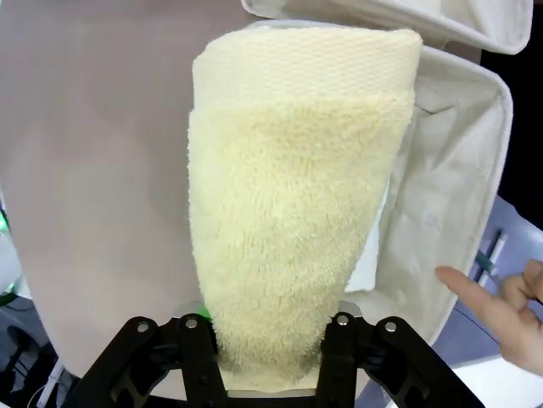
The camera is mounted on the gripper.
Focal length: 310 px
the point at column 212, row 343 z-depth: 10.8 centimeters
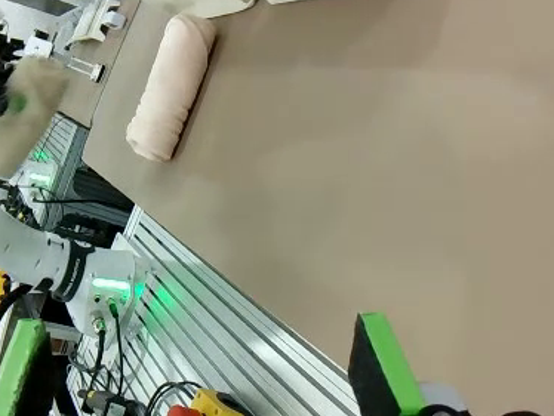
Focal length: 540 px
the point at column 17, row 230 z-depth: 91.0 centimeters
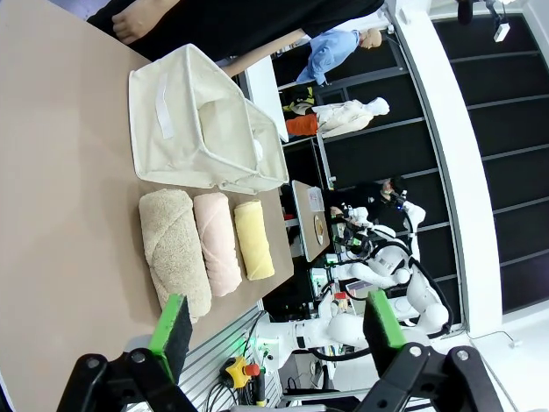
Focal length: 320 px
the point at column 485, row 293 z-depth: 341.6 centimeters
